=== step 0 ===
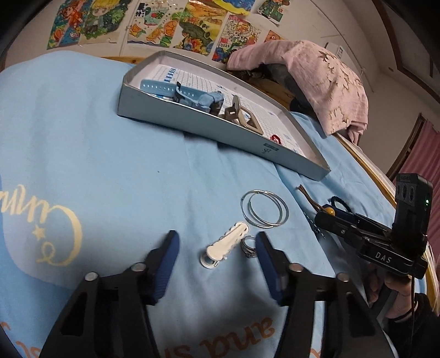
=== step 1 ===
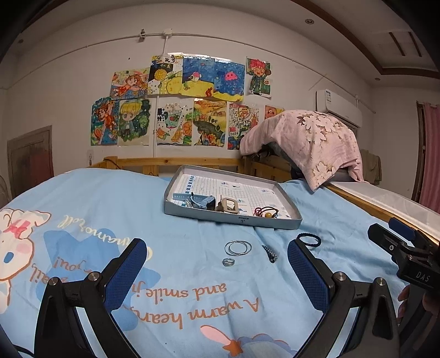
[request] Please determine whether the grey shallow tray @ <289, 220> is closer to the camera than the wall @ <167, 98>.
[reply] yes
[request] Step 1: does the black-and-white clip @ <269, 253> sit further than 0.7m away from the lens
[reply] no
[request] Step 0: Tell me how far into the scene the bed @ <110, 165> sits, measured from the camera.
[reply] That's 0.110m.
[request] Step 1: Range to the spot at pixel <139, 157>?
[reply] Roughly 1.149m.
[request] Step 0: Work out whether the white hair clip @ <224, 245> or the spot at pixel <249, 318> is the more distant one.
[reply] My answer is the white hair clip @ <224, 245>.
